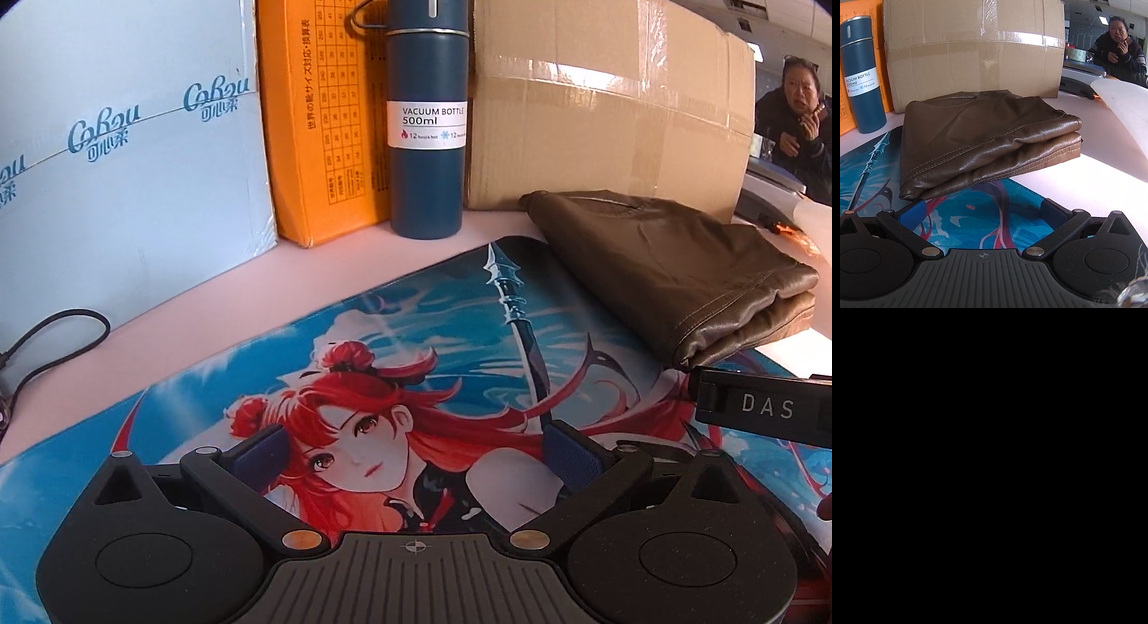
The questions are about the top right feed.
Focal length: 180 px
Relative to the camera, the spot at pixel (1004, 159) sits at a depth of one hundred eighty millimetres.
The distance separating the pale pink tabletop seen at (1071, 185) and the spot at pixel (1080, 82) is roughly four hundred thirty millimetres.
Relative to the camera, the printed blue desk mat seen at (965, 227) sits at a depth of one hundred thirty-six millimetres.
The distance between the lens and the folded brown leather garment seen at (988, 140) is one hundred seventy-three millimetres.
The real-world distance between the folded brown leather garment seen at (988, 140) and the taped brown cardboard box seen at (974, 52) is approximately two hundred forty-eight millimetres.
